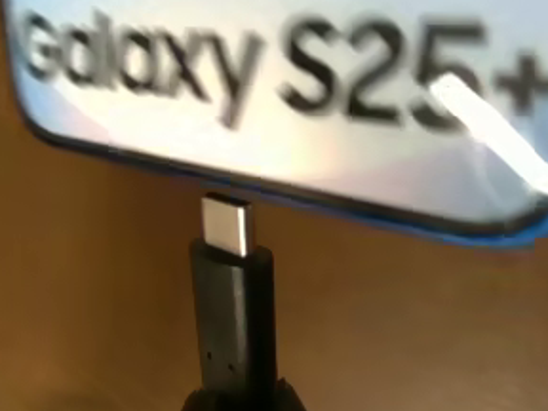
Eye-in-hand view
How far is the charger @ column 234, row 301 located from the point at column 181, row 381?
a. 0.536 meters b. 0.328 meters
b
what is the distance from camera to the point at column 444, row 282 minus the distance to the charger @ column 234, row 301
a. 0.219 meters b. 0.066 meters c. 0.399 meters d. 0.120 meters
a
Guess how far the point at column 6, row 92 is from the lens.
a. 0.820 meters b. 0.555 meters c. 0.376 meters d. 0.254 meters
b
